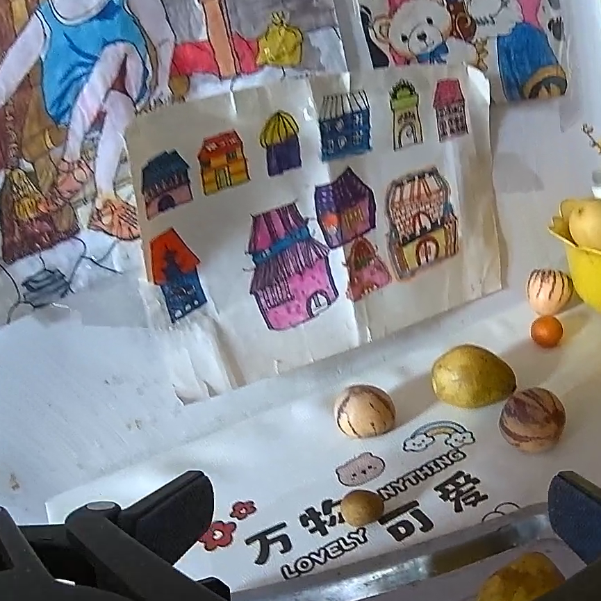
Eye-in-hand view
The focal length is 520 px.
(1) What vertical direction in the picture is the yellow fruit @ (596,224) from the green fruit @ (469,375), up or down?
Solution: up
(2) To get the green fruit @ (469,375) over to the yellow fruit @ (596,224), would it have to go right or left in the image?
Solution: right
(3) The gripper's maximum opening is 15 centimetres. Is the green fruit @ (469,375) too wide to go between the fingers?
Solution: nope
